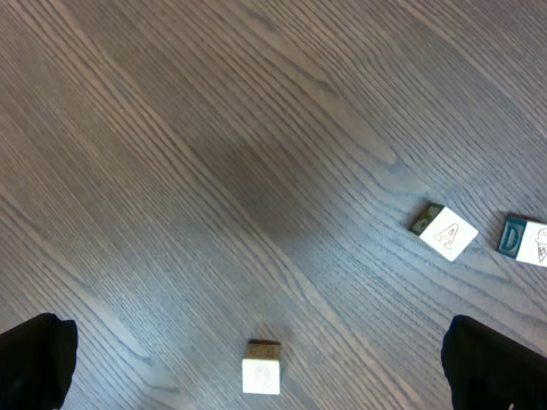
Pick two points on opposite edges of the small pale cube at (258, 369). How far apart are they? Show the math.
Real span ≈ 3.0 cm
Opposite edges: (243, 369), (279, 369)
Span in pixels = 279 - 243 = 36 px
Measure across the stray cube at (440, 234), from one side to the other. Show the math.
Real span ≈ 2.9 cm
Opposite edges: (432, 246), (456, 214)
Span in pixels = sqrt((456 - 432)^2 + (246 - 214)^2) = 40 px
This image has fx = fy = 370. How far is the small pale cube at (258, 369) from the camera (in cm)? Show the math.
Distance from the camera = focal length * real span / span in pixels = 370 * 3.0 / 36 = 30.8 cm
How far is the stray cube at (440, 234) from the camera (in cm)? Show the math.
Distance from the camera = focal length * real span / span in pixels = 370 * 2.9 / 40 = 26.8 cm
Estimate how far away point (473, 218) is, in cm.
29.6
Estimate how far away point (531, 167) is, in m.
0.286
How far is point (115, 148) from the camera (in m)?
0.338
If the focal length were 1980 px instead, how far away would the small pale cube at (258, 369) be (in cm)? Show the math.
Distance from the camera = focal length * real span / span in pixels = 1980 * 3.0 / 36 = 165.0 cm
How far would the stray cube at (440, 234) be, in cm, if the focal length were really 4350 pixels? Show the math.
Distance from the camera = focal length * real span / span in pixels = 4350 * 2.9 / 40 = 315.4 cm
